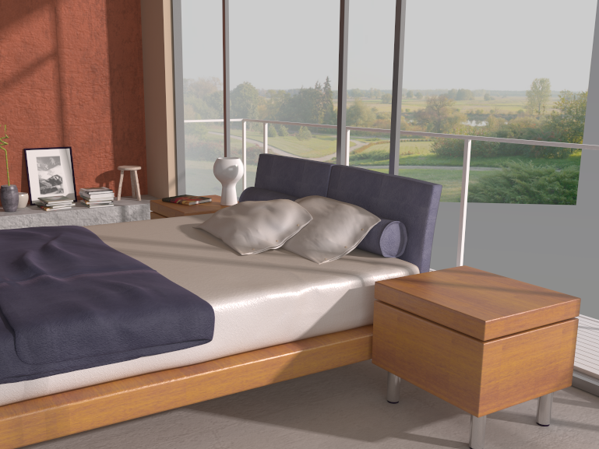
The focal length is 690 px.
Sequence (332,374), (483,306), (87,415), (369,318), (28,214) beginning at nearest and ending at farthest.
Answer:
(87,415) < (483,306) < (369,318) < (332,374) < (28,214)

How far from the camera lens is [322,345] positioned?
301cm

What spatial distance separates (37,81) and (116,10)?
1.08 meters

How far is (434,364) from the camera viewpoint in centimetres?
280

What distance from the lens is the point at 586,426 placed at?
2.97 metres

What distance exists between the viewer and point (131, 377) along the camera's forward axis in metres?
2.61

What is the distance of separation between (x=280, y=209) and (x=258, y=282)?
785mm

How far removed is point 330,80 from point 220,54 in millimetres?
3804

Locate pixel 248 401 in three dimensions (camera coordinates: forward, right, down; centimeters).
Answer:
(313, -23, 81)

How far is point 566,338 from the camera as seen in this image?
2856 mm

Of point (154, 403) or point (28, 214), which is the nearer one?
point (154, 403)

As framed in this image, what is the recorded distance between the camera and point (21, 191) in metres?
6.70

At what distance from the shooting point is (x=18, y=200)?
20.8ft

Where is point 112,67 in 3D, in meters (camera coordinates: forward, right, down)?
(7.01, -1.91, -1.60)

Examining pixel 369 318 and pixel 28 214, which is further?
pixel 28 214

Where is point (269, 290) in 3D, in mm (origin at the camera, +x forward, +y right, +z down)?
(2900, -125, 279)

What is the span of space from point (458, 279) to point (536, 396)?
0.59m

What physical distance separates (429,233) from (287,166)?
1322 millimetres

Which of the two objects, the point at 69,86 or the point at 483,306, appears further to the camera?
the point at 69,86

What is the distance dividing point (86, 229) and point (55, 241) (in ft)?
1.48

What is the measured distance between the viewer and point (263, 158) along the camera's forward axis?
473cm

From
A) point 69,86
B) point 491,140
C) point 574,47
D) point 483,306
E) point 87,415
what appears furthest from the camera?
point 574,47

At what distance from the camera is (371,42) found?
2283cm
